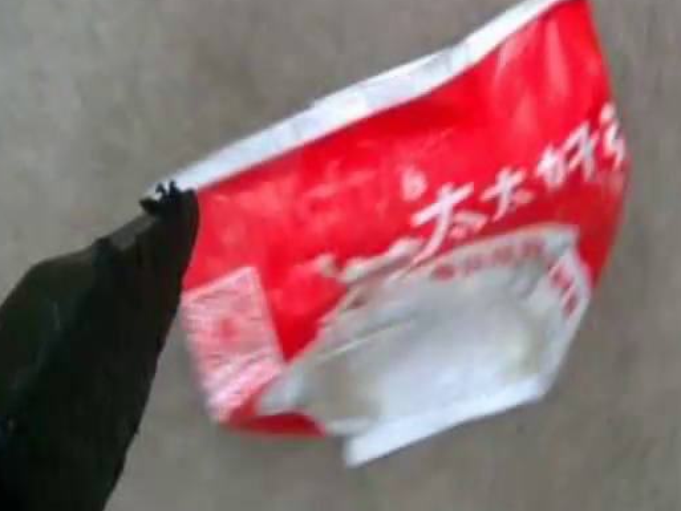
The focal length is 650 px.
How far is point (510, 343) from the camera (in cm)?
21.0
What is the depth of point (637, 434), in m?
0.23
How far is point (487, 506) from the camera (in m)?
0.22
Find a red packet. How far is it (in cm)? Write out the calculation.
Position in the image: (410, 268)
Opposite edges: (184, 327), (630, 162)
Size in the image = √((630 − 184)² + (327 − 162)²) = 476 px
True size ≈ 15.2 cm
Depth = focal length × true size / size in the image = 650 × 15.2 / 476 = 20.8 cm
